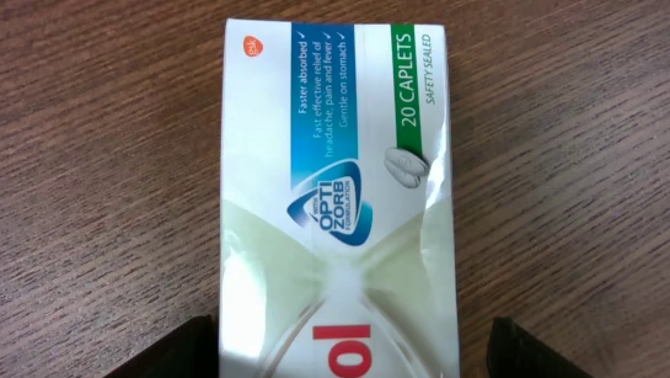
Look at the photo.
* **which farther the spot at column 224, row 278 or the spot at column 558, row 323:** The spot at column 558, row 323.
* **3D distance between the spot at column 284, row 227 and the spot at column 648, row 164:** 0.114 m.
* **depth to the spot at column 284, row 227:** 0.082 m.
